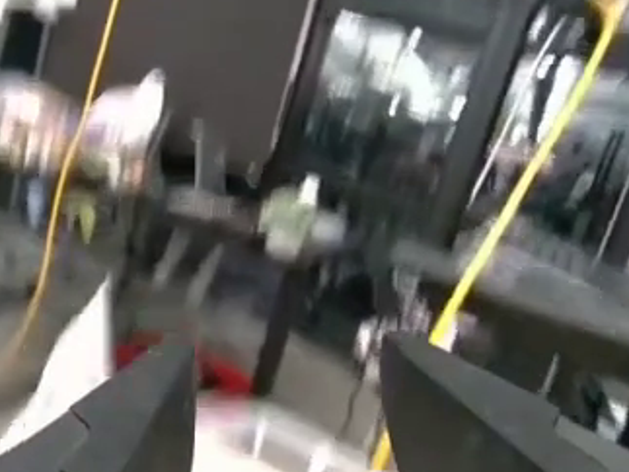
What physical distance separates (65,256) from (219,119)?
43.35 inches

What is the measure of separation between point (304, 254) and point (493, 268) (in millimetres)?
953

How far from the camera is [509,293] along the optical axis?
2.488ft

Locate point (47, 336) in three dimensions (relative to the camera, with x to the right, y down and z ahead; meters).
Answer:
(-1.179, 0.444, 2.631)

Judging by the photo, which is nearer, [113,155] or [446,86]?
[113,155]

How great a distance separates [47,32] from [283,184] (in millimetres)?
1643

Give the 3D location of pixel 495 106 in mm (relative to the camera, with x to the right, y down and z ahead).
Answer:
(224, -164, 845)

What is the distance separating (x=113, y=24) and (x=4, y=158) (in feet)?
5.373

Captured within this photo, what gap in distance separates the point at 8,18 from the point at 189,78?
126.9 cm

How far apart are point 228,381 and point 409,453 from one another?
92.25 inches

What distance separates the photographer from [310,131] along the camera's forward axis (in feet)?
10.871

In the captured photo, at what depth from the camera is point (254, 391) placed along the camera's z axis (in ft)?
7.397

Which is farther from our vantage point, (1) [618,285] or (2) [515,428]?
(1) [618,285]

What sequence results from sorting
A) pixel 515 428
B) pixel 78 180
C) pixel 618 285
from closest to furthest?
pixel 515 428 < pixel 618 285 < pixel 78 180

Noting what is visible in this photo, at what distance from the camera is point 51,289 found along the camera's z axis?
3.174m

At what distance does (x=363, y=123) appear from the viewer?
128.17 inches

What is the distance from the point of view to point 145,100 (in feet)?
10.439

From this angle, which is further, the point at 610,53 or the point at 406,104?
the point at 406,104

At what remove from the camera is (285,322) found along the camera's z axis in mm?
2103

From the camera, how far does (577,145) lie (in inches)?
124.78

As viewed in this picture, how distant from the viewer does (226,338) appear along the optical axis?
276.7 centimetres

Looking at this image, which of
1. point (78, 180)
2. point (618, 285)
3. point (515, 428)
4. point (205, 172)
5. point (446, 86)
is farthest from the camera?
point (446, 86)

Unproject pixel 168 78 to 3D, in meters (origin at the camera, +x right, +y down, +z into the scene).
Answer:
(-0.785, -0.836, 3.299)
